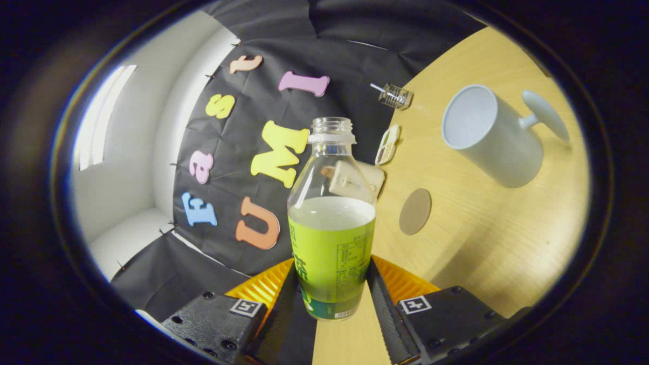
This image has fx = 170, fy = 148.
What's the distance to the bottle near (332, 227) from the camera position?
Approx. 9.3 centimeters
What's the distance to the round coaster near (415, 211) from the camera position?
Approx. 32.5 centimeters
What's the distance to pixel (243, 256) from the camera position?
Approx. 89.9 centimeters
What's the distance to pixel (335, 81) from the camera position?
Approx. 77.0 centimeters
